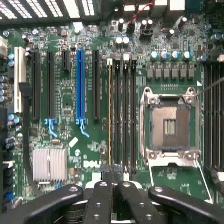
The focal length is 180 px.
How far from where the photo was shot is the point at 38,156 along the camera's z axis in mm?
238

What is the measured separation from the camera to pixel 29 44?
246mm

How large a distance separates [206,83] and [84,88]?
6.22 inches

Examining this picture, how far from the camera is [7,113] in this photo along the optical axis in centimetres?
24.3

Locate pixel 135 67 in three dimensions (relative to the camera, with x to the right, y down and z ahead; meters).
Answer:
(0.030, -0.057, 0.242)

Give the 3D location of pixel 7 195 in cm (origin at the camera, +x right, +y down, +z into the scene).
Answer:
(-14.2, 11.4, 23.8)

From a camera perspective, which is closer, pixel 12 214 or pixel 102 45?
pixel 12 214

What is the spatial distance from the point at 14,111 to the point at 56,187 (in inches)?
4.71

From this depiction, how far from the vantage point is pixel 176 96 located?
241 mm

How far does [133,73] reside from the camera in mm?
244

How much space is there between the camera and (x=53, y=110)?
0.24m

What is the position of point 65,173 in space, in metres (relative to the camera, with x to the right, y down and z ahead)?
(-0.062, 0.082, 0.239)

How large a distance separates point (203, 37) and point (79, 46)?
0.540 ft

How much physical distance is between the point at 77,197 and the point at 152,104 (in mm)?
174

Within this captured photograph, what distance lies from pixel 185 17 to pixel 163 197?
23.8cm

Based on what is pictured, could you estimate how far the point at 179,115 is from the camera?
244 millimetres

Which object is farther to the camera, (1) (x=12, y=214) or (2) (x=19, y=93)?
(2) (x=19, y=93)

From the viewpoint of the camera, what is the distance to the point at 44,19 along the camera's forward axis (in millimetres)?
240

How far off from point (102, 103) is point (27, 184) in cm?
15.4

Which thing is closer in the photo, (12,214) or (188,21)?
(12,214)

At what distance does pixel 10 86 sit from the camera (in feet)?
0.81
